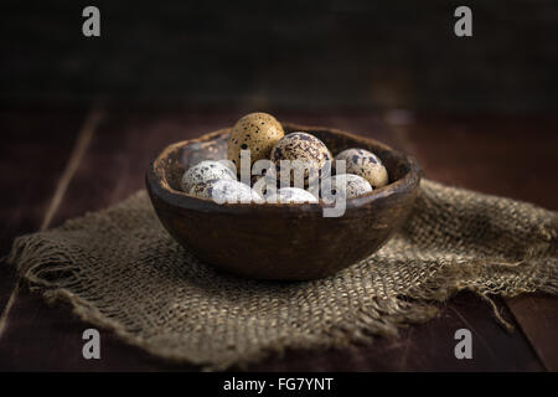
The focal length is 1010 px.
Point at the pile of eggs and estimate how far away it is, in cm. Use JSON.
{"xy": [278, 150], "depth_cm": 47.5}
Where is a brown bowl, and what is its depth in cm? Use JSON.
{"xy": [280, 223], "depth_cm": 42.8}
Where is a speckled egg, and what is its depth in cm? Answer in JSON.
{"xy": [225, 191], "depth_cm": 45.0}
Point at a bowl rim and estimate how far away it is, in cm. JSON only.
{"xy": [210, 205], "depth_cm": 43.2}
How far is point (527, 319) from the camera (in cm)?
44.8
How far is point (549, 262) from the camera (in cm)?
49.3
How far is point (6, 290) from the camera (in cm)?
47.1
